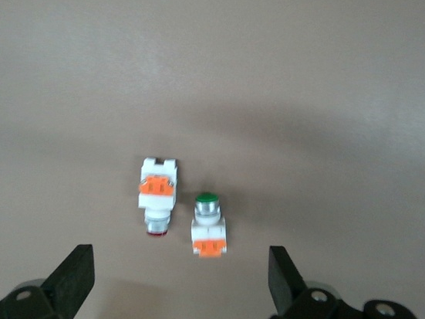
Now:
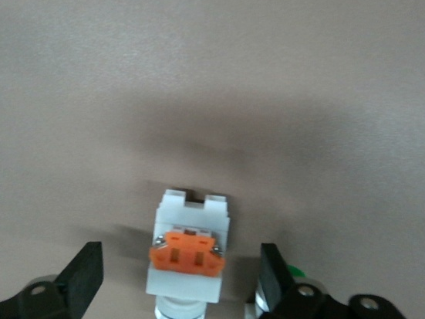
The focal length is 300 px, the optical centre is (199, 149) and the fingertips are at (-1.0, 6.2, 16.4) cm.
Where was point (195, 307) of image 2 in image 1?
[163, 211]
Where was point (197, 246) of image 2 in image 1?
[160, 182]
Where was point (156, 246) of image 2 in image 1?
[142, 184]
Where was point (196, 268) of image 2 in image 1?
[161, 192]
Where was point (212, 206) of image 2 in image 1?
[168, 164]
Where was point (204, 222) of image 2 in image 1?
[164, 171]
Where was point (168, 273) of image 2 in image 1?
[148, 195]
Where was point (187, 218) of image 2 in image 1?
[156, 170]
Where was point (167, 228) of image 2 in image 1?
[146, 175]
